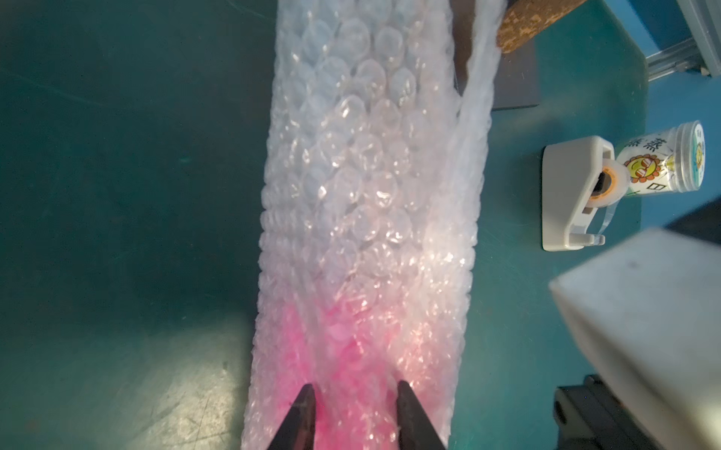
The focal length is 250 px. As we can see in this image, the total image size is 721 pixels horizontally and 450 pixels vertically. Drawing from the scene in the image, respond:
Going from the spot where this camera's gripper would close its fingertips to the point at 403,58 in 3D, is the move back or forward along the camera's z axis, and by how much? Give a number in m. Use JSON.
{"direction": "back", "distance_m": 0.022}

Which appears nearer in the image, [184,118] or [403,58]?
[403,58]

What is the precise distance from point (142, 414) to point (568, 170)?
1.249 ft

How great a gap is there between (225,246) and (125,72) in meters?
0.087

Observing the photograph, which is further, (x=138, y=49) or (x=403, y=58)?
(x=138, y=49)

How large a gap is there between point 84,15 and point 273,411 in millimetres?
180

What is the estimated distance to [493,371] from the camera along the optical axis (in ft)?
0.828

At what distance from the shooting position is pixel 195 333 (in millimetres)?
131

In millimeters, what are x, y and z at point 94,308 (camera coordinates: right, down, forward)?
(-118, 33, 113)

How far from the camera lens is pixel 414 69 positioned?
7.4cm

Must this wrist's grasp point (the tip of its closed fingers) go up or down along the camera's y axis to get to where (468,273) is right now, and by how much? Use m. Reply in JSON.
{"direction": "up", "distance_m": 0.033}

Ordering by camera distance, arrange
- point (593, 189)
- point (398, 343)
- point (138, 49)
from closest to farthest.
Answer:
point (398, 343), point (138, 49), point (593, 189)

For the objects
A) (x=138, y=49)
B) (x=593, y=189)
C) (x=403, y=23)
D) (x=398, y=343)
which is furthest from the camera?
(x=593, y=189)

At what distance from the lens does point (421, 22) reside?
7.2 cm

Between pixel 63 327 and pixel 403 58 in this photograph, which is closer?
pixel 403 58

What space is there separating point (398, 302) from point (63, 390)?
149mm

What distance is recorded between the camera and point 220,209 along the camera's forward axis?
0.136 meters

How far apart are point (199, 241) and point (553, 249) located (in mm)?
336

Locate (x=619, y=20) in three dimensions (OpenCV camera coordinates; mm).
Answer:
(410, -309, 395)

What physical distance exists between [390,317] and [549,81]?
1.153 ft

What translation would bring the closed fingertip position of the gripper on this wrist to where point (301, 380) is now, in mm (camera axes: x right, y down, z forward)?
(-22, 3, 1)

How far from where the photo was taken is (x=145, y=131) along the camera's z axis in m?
0.120

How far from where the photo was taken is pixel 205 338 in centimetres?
13.3

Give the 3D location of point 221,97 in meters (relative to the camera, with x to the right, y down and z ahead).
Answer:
(-0.073, -0.067, 0.135)

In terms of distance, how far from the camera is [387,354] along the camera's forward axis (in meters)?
0.092

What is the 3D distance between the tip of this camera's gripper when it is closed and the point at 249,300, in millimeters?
79

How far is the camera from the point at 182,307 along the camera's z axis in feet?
0.421
